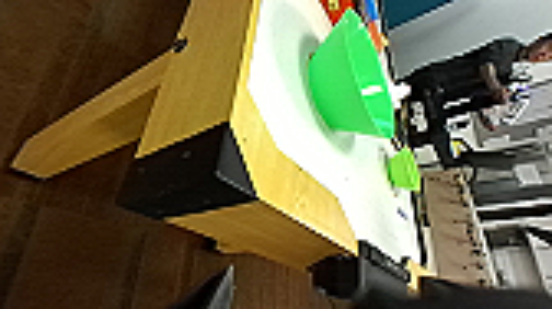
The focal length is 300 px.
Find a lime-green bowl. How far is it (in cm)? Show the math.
Pixel: (346, 83)
Edge pixels: (332, 32), (362, 133)
Size in pixels = sqrt((362 - 332)**2 + (133 - 32)**2) = 105 px
Physical size ~ 14.5 cm
Distance from the camera = focal length * physical size / size in pixels = 300 * 14.5 / 105 = 41.4 cm
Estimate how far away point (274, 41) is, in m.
0.39
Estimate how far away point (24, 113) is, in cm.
81.0
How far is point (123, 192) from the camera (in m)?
0.29
